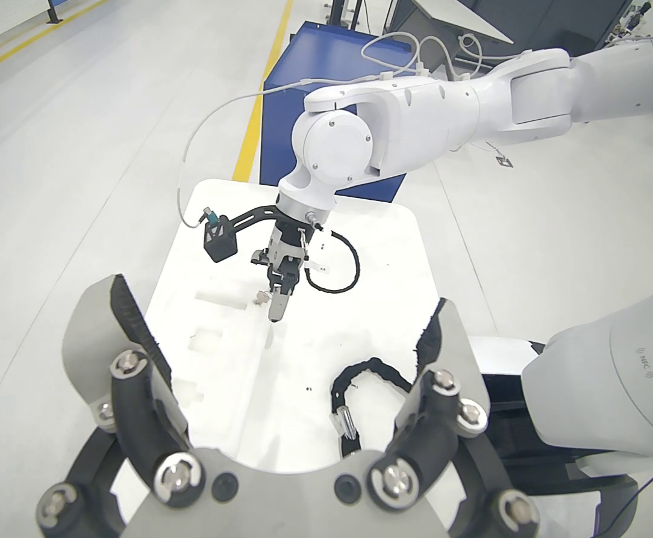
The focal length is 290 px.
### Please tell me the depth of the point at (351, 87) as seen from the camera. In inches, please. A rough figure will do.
13 inches

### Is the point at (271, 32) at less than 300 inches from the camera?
yep

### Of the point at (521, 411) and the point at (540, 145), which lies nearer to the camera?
the point at (521, 411)

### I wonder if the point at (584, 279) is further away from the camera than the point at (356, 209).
yep

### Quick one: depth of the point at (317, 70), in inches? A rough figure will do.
32 inches

